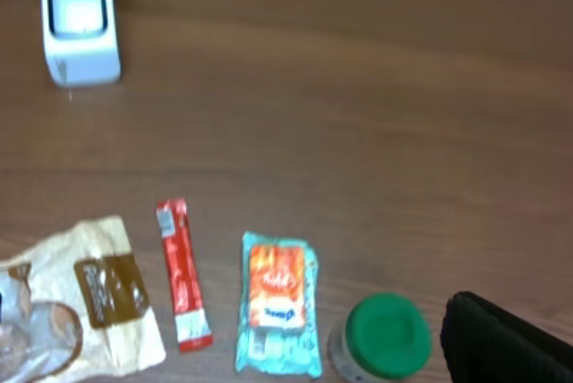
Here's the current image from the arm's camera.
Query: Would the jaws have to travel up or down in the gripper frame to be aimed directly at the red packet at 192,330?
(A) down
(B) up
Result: (A)
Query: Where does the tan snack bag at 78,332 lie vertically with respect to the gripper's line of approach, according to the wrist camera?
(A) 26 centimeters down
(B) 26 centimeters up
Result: (A)
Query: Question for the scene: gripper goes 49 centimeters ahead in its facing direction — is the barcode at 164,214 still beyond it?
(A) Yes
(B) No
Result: (B)
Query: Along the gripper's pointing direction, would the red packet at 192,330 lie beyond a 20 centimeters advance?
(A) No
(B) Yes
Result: (B)
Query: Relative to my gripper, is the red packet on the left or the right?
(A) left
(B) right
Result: (A)
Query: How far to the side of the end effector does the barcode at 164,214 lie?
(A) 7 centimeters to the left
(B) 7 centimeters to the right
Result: (A)
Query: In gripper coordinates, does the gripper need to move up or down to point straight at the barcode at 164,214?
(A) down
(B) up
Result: (A)
